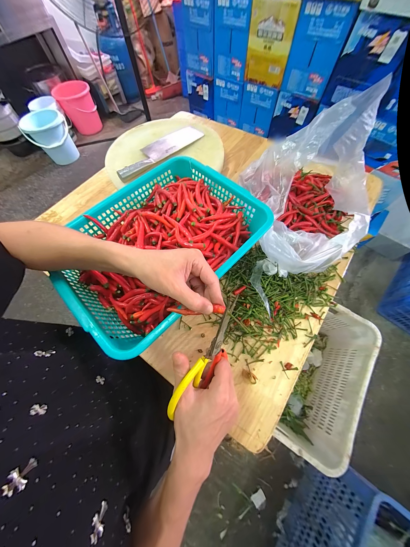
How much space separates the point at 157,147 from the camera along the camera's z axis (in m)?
0.572

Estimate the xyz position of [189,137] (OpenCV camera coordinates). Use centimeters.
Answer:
(-5.0, -44.7, 59.3)

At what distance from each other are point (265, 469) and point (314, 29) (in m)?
1.975

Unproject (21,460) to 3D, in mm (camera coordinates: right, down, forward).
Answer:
(-159, 162, 156)

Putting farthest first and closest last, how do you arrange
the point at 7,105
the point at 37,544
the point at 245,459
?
the point at 7,105 > the point at 245,459 > the point at 37,544

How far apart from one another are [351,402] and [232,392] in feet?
2.564

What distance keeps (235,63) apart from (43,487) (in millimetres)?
1678

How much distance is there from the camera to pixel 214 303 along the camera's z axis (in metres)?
0.250

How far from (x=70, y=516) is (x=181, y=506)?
0.413 feet

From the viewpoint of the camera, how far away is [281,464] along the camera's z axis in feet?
2.795

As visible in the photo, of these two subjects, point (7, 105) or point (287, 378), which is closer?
point (287, 378)

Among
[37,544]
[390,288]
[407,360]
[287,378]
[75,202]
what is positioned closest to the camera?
[37,544]

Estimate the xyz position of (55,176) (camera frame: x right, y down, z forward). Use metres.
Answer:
(-1.449, -0.939, 1.739)

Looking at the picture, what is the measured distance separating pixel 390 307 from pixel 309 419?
0.787 meters

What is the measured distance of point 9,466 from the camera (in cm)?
14.8

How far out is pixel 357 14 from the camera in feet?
2.253

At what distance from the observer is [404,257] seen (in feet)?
3.924

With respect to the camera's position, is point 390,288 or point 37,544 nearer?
point 37,544

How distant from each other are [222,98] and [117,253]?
1503mm

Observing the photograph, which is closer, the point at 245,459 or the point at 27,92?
the point at 245,459

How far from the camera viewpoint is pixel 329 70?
0.832m

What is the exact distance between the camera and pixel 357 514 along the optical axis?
1.888 feet

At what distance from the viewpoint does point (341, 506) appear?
62.7cm
